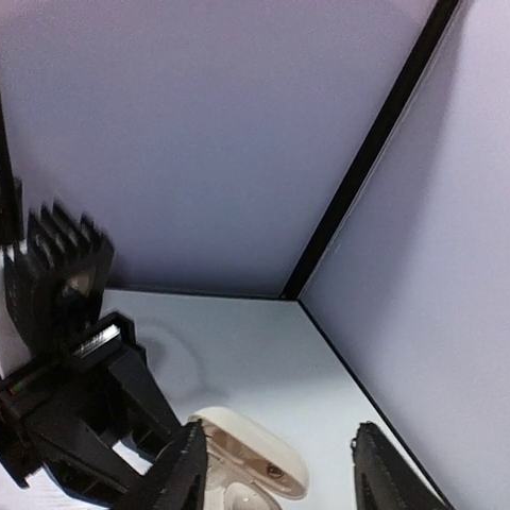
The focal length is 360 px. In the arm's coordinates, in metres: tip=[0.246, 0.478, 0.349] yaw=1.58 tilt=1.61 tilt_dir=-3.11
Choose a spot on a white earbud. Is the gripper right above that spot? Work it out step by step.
White earbud: at (240, 496)
Spot straight below the gripper: (231, 499)
Offset right in the picture ≈ 0.004 m
Offset up in the picture ≈ 0.002 m
Picture right, in the arm's axes = (cos(yaw), sin(yaw)) = (cos(1.58), sin(1.58)) = (-0.009, 1.000)
Picture up, in the arm's axes = (-sin(yaw), cos(yaw)) = (-1.000, -0.009)
Move = offset right × picture right + offset up × picture up = 0.004 × (-0.009, 1.000) + 0.002 × (-1.000, -0.009) = (-0.002, 0.004) m
New position = tip + move = (0.246, 0.478) + (-0.002, 0.004) = (0.244, 0.482) m
Length of the move = √((-0.002)² + 0.004²) = 0.004 m
Lined up (within 0.02 m)? 0.004 < 0.02, so yes
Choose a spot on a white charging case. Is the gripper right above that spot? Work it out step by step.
White charging case: at (247, 454)
Spot straight below the gripper: (231, 499)
Offset right in the picture ≈ 0.001 m
Offset up in the picture ≈ 0.016 m
Picture right, in the arm's axes = (cos(yaw), sin(yaw)) = (cos(1.58), sin(1.58)) = (-0.009, 1.000)
Picture up, in the arm's axes = (-sin(yaw), cos(yaw)) = (-1.000, -0.009)
Move = offset right × picture right + offset up × picture up = 0.001 × (-0.009, 1.000) + 0.016 × (-1.000, -0.009) = (-0.016, 0.001) m
New position = tip + move = (0.246, 0.478) + (-0.016, 0.001) = (0.230, 0.479) m
Length of the move = √((-0.016)² + 0.001²) = 0.016 m
Lined up (within 0.02 m)? 0.016 < 0.02, so yes
